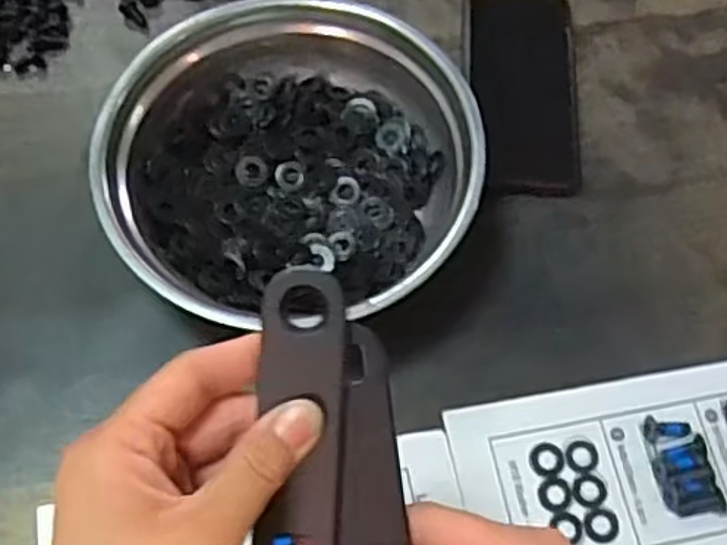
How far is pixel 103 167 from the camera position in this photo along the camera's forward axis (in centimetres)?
48.8

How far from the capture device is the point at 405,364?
0.49 meters

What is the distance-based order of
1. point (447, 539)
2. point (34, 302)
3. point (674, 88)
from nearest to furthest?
point (447, 539) → point (34, 302) → point (674, 88)

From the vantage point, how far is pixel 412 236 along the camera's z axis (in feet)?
1.70

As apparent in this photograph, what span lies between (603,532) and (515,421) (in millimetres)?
78

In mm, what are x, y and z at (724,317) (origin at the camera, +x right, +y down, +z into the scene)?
(226, 29, 512)

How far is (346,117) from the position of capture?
1.833 ft

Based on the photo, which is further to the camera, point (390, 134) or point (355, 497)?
point (390, 134)

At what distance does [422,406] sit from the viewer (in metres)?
0.48

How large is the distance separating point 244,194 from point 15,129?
16.8cm

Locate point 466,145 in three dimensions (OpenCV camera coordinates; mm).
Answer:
(62, -74, 501)

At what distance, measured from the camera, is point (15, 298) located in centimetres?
52.0

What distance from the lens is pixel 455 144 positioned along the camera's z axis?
51.2 centimetres

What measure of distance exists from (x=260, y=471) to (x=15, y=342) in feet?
0.96

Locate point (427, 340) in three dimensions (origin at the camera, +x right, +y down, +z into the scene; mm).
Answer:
(38, 41, 494)

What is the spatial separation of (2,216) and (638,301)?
0.41 metres

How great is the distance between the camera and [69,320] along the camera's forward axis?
1.679ft

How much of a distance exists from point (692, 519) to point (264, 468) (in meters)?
0.28

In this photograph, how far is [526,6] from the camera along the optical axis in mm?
599

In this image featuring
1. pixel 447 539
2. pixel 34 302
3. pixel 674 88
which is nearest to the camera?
pixel 447 539

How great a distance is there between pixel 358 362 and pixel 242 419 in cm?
4.5

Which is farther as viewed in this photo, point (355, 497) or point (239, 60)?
point (239, 60)
